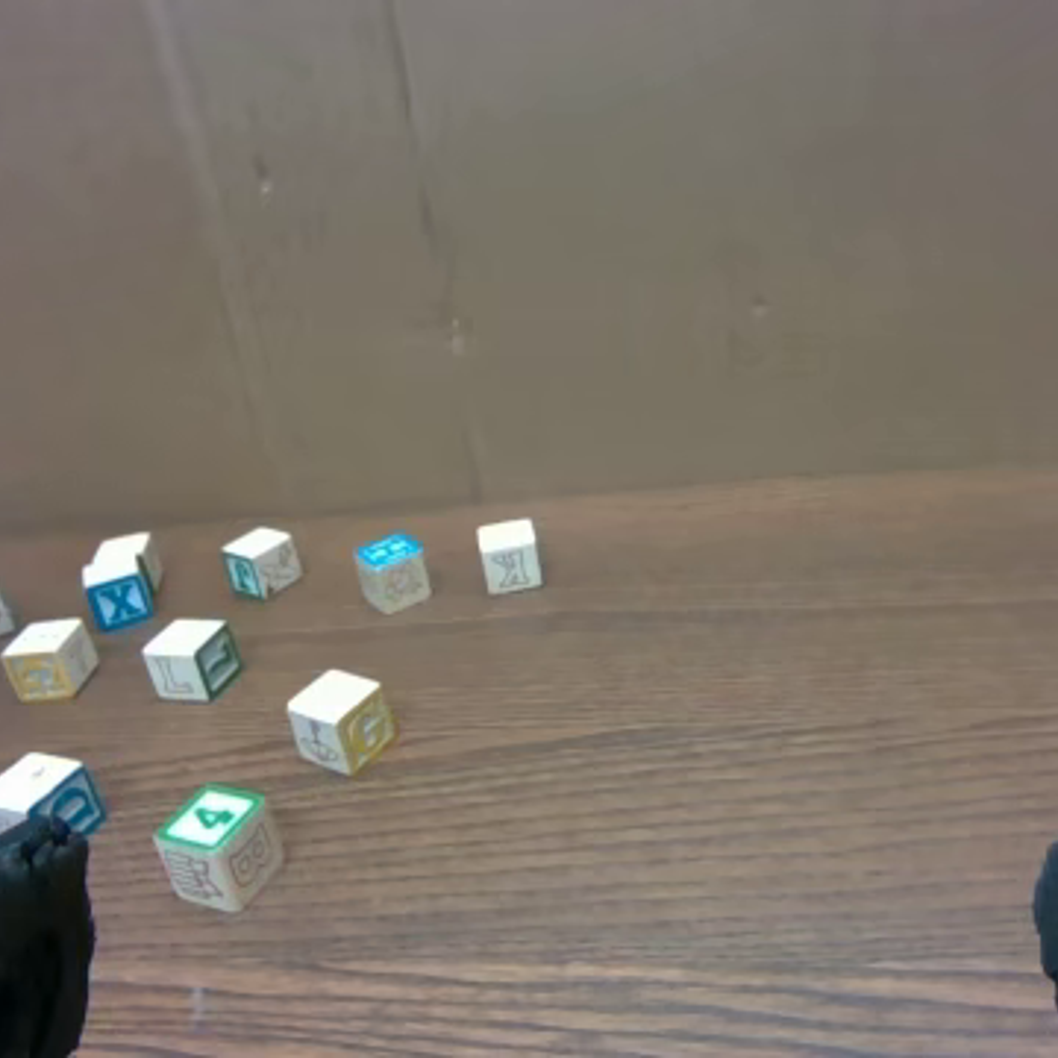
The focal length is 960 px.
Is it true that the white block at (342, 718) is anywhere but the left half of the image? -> no
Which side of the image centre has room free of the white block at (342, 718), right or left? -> right
